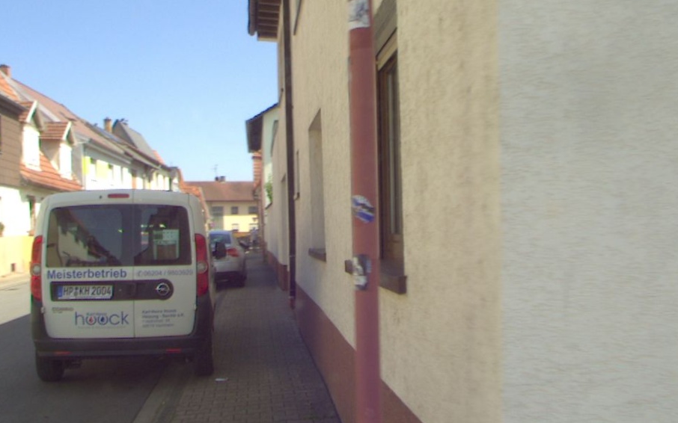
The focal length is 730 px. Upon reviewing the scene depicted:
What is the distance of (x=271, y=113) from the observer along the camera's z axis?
33450 millimetres

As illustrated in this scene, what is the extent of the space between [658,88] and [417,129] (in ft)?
3.56

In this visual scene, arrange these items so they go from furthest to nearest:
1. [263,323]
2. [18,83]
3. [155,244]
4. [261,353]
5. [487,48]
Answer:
[18,83] → [263,323] → [261,353] → [155,244] → [487,48]

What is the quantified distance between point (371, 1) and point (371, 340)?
2329 mm

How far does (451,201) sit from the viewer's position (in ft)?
8.72

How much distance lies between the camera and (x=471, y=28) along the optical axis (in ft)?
7.80

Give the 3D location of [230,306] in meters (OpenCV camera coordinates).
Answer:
(-2.07, 1.76, 13.95)

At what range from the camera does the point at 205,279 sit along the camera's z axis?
7.02 meters

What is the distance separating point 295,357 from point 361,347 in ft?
12.5

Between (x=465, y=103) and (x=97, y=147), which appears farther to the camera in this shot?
(x=97, y=147)

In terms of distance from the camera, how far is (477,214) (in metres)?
2.36

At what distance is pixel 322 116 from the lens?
6926mm

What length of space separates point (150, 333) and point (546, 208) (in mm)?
5376

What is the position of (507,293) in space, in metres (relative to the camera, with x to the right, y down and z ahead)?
(0.47, 0.22, 2.08)

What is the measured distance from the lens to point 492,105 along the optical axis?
224 cm

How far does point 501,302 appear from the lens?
7.02 feet

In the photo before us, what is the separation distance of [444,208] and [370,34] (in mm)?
770

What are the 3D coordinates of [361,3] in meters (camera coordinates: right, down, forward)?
(0.06, -0.60, 2.23)

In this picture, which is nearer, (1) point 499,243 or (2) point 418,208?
(1) point 499,243

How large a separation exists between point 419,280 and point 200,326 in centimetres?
429

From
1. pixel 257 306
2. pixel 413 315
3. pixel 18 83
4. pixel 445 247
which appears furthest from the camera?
pixel 18 83

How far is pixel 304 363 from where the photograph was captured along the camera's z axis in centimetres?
772

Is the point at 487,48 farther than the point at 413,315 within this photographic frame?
No
